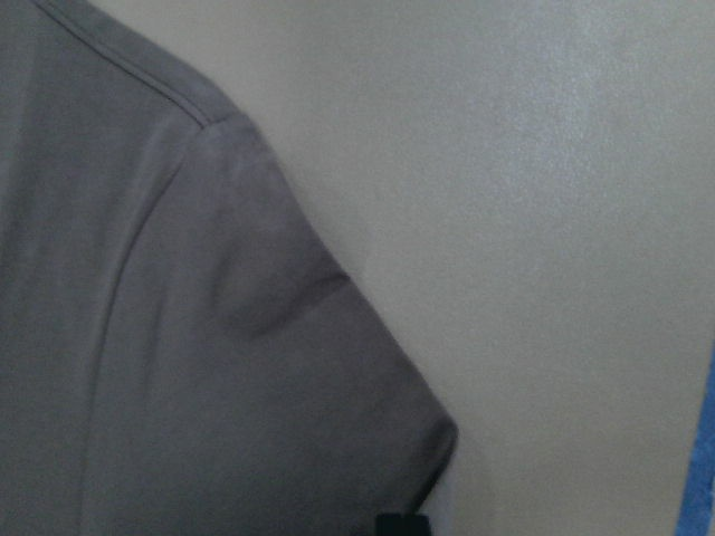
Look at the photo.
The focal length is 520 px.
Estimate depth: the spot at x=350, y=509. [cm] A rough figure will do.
18 centimeters

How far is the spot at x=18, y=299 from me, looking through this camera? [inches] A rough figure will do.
8 inches

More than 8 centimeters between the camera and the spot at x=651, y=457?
yes

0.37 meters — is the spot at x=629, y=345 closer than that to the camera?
yes

